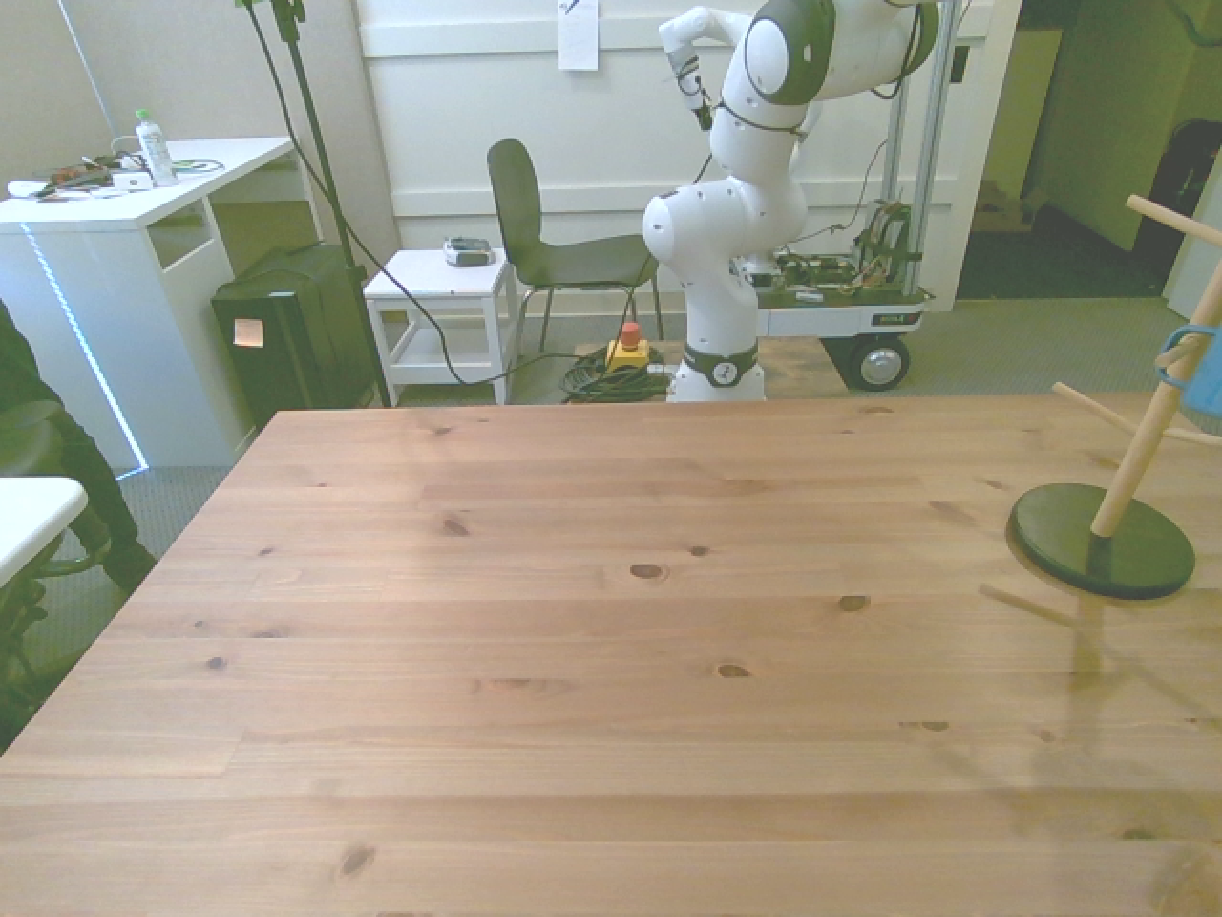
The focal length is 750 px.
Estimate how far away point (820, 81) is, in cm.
75.8
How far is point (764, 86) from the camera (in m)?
0.784
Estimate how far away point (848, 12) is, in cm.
72.6
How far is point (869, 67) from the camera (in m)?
0.772
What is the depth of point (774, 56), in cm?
74.8
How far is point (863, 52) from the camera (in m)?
0.755
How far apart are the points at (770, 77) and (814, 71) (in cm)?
4.4
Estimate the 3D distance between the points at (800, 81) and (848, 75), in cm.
5.7
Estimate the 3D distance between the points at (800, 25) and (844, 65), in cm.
6.6
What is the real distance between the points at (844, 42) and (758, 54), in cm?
8.3
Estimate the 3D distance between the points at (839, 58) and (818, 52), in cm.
2.9
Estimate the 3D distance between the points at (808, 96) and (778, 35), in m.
0.070
